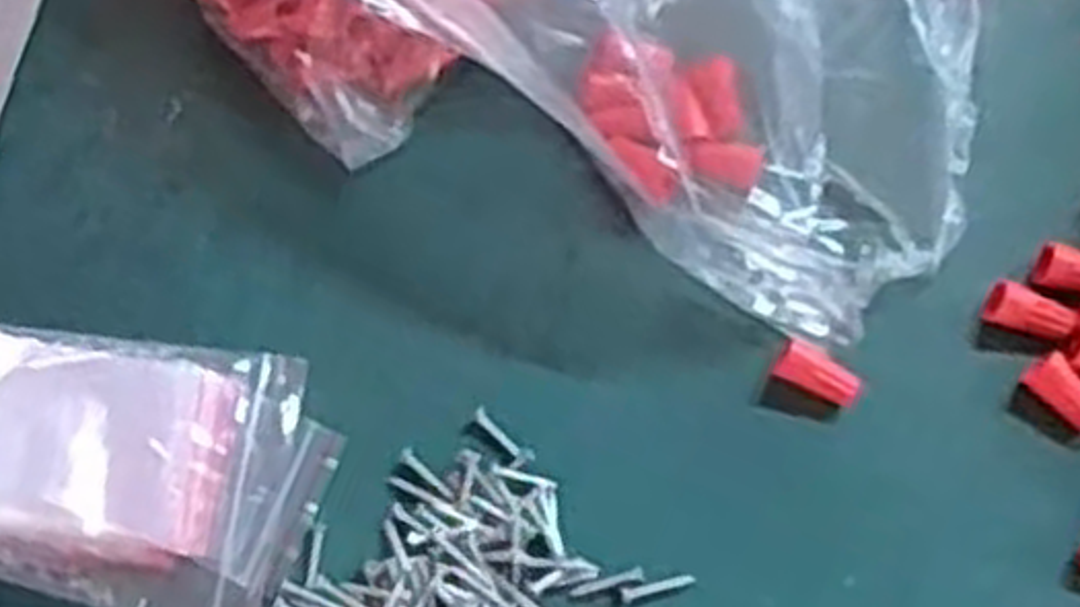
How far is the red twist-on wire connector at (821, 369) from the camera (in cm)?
41.8
